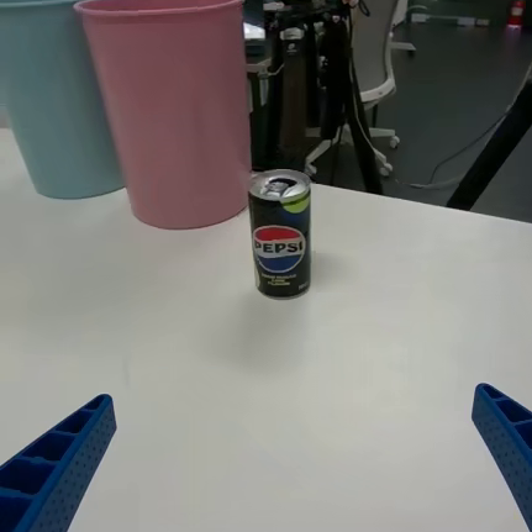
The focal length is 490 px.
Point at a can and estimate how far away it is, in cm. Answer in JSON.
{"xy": [280, 209], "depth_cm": 38.3}
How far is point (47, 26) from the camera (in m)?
0.49
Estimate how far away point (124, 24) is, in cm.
41.6
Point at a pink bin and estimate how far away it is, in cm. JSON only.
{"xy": [173, 88], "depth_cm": 45.1}
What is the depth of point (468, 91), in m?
3.85
